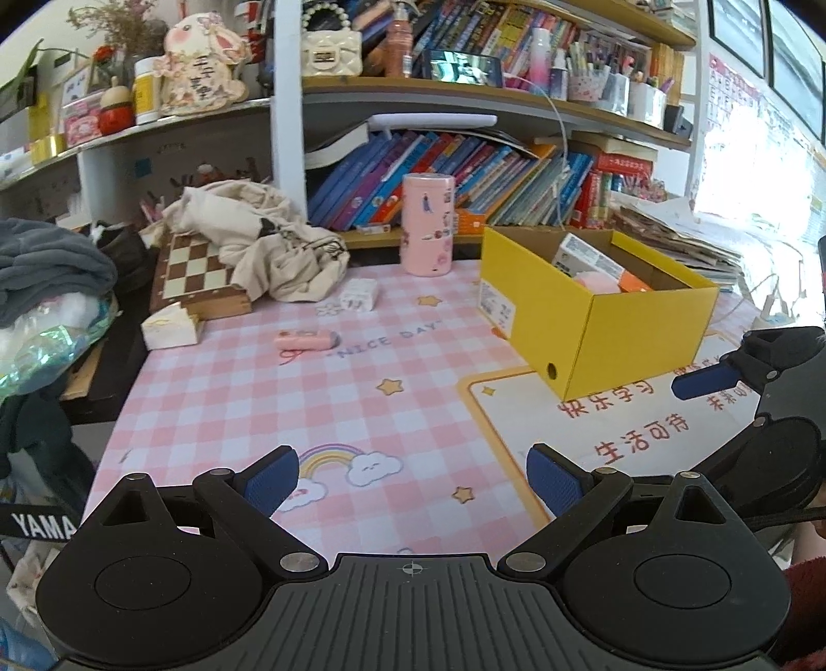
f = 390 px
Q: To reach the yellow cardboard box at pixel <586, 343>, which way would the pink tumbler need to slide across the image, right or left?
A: Right.
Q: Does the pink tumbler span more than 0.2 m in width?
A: Nope.
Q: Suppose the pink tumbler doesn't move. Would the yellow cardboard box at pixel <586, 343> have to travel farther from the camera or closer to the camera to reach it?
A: Farther.
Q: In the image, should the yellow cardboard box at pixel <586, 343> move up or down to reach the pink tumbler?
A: Up.
